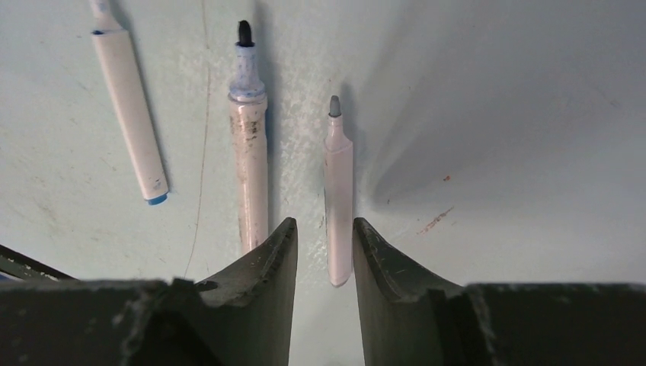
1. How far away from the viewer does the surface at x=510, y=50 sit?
Roughly 3.9 in
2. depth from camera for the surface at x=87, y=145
Roughly 7.1 in
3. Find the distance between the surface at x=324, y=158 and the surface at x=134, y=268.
Roughly 8.4 in
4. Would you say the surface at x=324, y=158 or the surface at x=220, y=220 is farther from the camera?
The surface at x=220, y=220
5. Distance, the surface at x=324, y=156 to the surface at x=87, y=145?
Roughly 5.4 in
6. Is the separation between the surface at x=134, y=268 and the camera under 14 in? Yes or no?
Yes
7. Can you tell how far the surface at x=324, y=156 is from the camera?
Roughly 5.6 in
